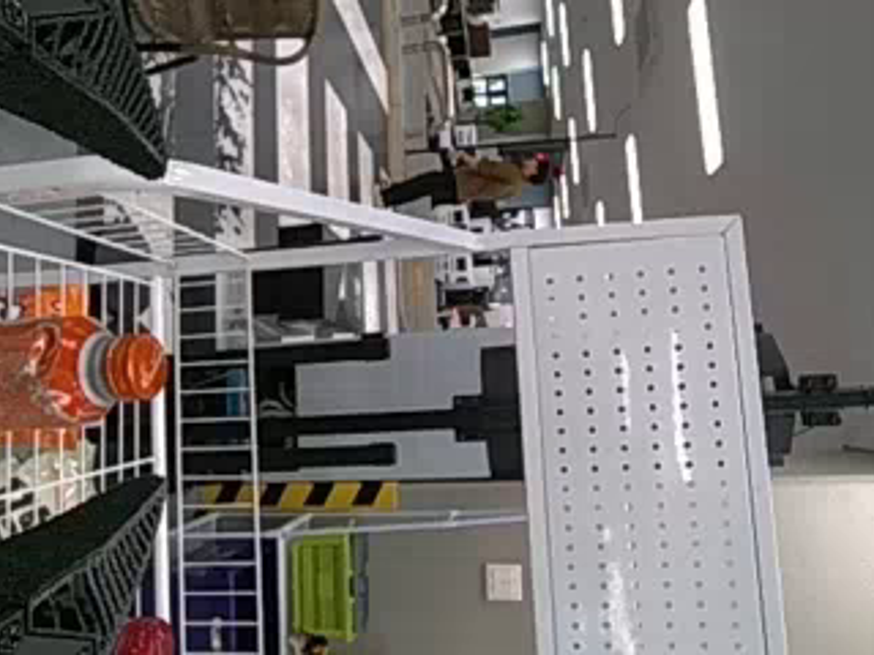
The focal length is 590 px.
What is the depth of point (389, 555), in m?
2.138
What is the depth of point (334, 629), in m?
1.793
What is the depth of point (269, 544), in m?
1.882
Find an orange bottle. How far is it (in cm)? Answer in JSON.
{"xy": [36, 375], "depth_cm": 31.5}
